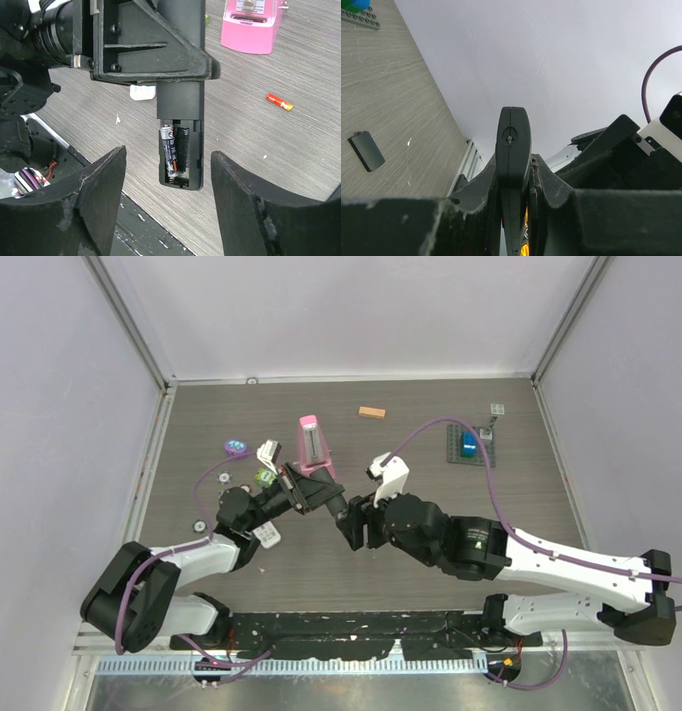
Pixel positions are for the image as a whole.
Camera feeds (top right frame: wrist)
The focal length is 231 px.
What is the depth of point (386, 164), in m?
0.38
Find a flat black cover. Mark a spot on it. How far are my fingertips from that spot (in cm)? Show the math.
Where the fingertips would meet: pixel (517, 157), depth ≈ 14.9 cm
Flat black cover: pixel (366, 151), depth ≈ 33.9 cm
Forward = object depth − fingertip depth = 33.9 − 14.9 = 19.0 cm
Right of the fingertips ≈ -22.9 cm
Down from the fingertips ≈ 1.5 cm
Distance = √(forward² + right² + down²) = √(19.0² + (-22.9)² + 1.5²) = 29.8 cm
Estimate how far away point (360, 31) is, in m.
0.43
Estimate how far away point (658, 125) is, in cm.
23.6
